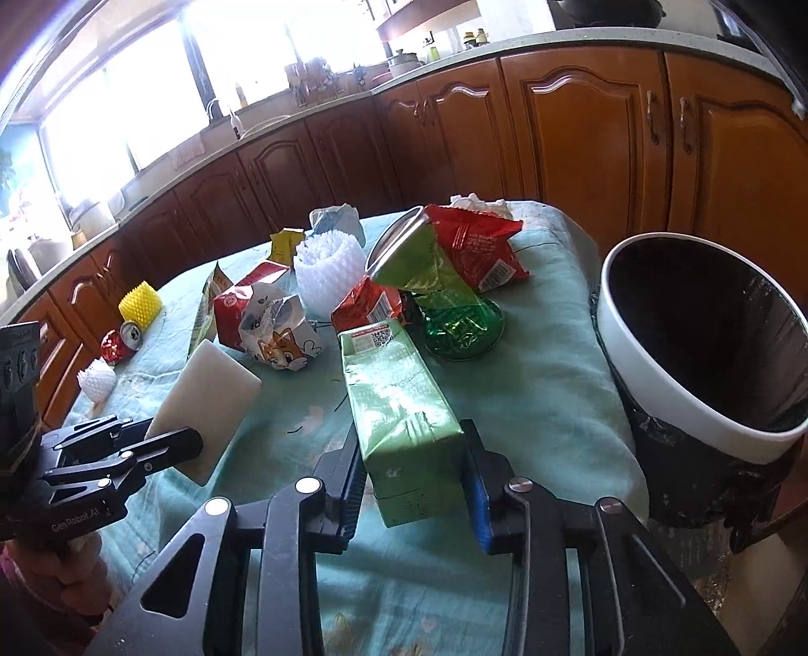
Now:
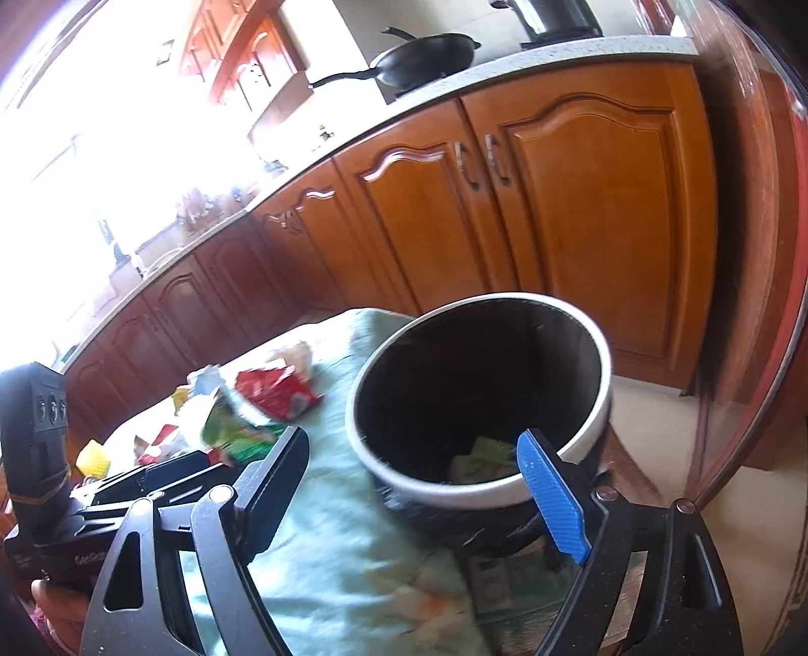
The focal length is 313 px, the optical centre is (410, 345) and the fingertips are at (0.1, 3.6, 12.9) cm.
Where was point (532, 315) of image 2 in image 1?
[747, 282]
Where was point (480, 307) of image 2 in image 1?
[710, 251]
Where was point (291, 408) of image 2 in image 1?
[485, 277]
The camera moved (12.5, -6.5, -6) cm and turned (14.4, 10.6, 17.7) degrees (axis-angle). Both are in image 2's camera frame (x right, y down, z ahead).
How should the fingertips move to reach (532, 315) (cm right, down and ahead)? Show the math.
Match in image 1: (747, 282)
Lens distortion: too large to triangulate
Estimated depth ≈ 26.8 cm
Right of the camera ≈ 11.1 cm
Down from the camera ≈ -2.7 cm
From the fingertips = (right, down, depth) − fingertips = (11.1, -2.7, 26.8) − (0.1, 3.6, 12.9) = (11.0, -6.3, 13.9) cm
Is that point where the fingertips would close? no
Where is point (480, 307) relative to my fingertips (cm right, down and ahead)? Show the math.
Match in image 1: (710, 251)
Lens distortion: too large to triangulate
Estimated depth ≈ 29.6 cm
Right of the camera ≈ 6.8 cm
Down from the camera ≈ -3.7 cm
From the fingertips = (right, down, depth) − fingertips = (6.8, -3.7, 29.6) − (0.1, 3.6, 12.9) = (6.7, -7.3, 16.7) cm
Is that point where the fingertips would close? no
